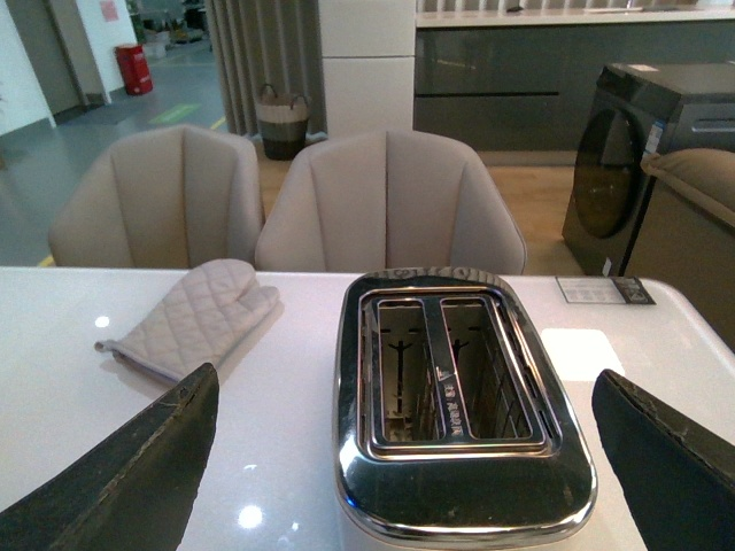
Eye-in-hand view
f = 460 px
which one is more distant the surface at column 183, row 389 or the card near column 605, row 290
The card near column 605, row 290
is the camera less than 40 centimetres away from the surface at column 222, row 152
Nope
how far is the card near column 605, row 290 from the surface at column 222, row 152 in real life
74.5 centimetres
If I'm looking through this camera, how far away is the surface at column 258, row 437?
49.3 centimetres
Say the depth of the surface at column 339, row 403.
29.3 centimetres
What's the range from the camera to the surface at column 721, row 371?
57.6 centimetres
